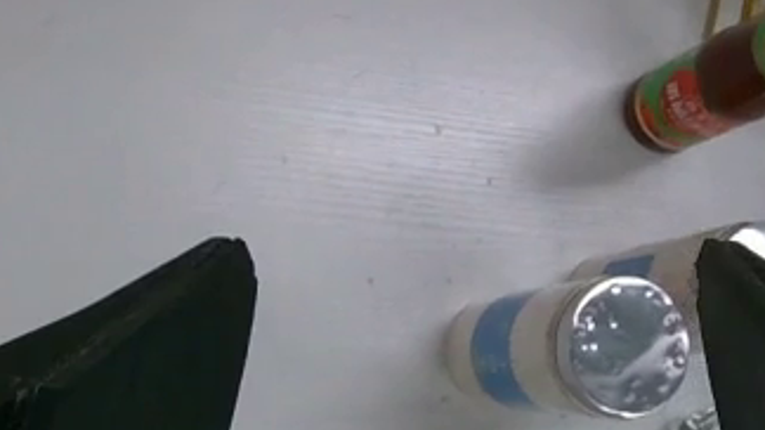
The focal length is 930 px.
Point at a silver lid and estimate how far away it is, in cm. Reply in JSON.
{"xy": [622, 336], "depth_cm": 37.5}
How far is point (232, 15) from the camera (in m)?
0.492
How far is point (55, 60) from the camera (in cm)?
45.4
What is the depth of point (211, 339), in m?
0.130
